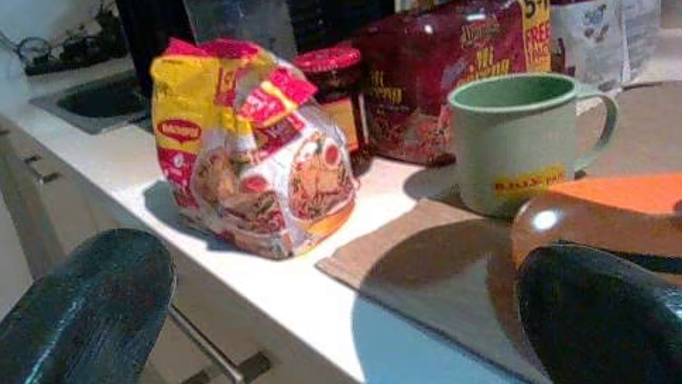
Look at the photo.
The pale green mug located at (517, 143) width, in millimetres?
~113 mm
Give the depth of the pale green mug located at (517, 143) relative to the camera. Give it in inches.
~14.1 in
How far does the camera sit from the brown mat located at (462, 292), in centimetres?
~32.1 cm
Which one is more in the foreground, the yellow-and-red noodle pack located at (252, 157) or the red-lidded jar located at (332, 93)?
the yellow-and-red noodle pack
